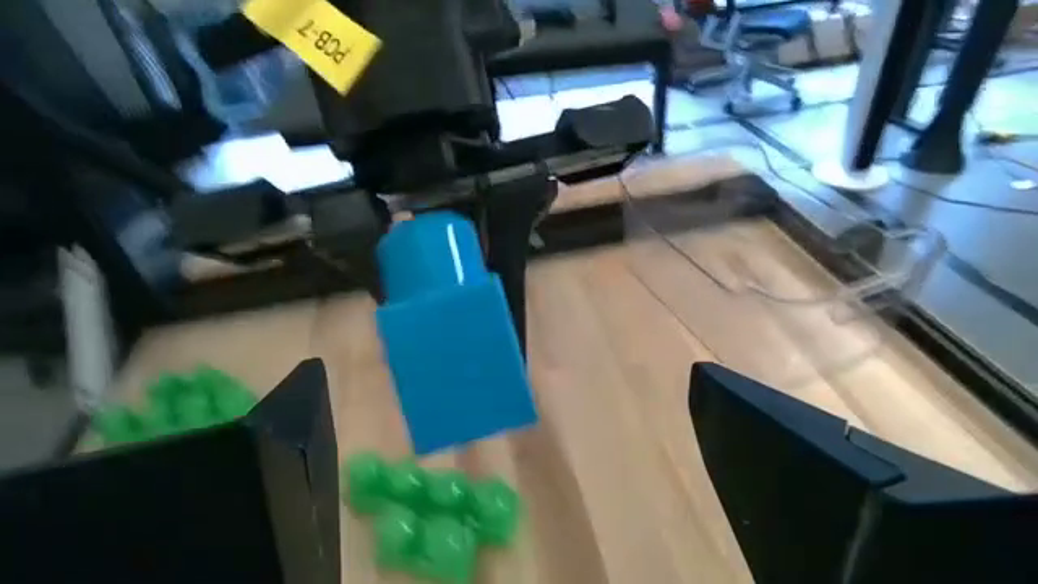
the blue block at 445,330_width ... 3.1 cm
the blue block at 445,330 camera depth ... 12.9 cm
